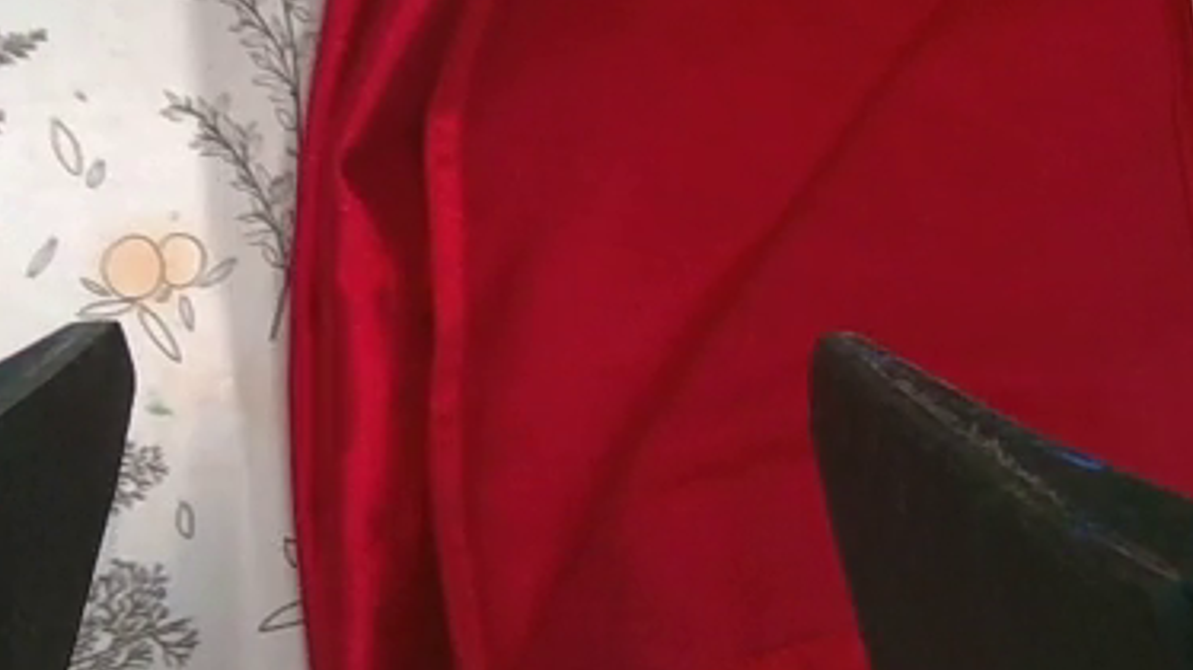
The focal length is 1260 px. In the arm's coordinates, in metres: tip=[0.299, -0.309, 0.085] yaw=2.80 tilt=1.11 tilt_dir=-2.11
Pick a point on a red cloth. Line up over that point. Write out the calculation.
Red cloth: at (760, 23)
Spot straight below the gripper: (332, 385)
Offset right in the picture: about 0.087 m
Offset up in the picture: about 0.074 m
Picture right, in the arm's axes = (cos(yaw), sin(yaw)) = (cos(2.80), sin(2.80)) = (-0.942, 0.335)
Picture up, in the arm's axes = (-sin(yaw), cos(yaw)) = (-0.335, -0.942)
Move = offset right * picture right + offset up * picture up = 0.087 * (-0.942, 0.335) + 0.074 * (-0.335, -0.942) = (-0.107, -0.041) m
Goal = tip + move = (0.299, -0.309) + (-0.107, -0.041) = (0.192, -0.350) m
Length of the move = sqrt((-0.107)^2 + (-0.041)^2) = 0.115 m
Already lined up (within 0.02 m)? 0.115 >= 0.02, so no
